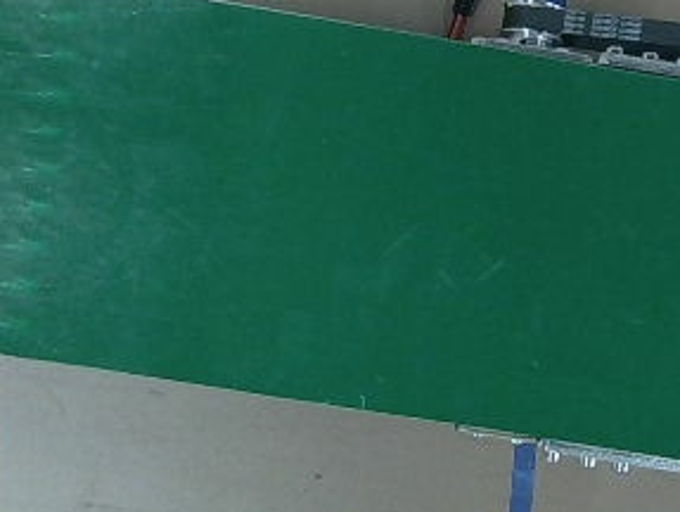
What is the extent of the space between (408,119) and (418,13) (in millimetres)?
88

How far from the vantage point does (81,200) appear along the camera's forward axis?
17.33 inches

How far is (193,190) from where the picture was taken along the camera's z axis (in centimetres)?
43.7

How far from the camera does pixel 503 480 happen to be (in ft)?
1.62

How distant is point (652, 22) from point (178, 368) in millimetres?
233

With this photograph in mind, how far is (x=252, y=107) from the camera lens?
1.425ft

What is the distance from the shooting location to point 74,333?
0.44 meters

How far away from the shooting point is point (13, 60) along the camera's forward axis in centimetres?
44.2

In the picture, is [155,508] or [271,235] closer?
[271,235]

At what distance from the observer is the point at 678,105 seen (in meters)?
0.42

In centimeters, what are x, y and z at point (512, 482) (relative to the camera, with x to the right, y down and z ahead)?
(7.8, 10.3, 49.3)

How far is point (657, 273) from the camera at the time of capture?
422mm

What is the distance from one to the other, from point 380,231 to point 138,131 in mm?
101

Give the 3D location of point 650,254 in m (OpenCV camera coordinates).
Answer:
(0.122, 0.000, 0.422)

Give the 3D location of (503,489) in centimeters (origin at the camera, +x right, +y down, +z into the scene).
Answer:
(7.4, 10.6, 49.3)

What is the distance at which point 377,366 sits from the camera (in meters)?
0.43

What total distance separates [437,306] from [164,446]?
152 mm

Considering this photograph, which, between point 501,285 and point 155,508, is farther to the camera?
point 155,508

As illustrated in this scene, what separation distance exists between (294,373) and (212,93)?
4.47 inches

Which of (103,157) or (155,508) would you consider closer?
(103,157)

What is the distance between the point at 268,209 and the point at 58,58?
3.93 inches
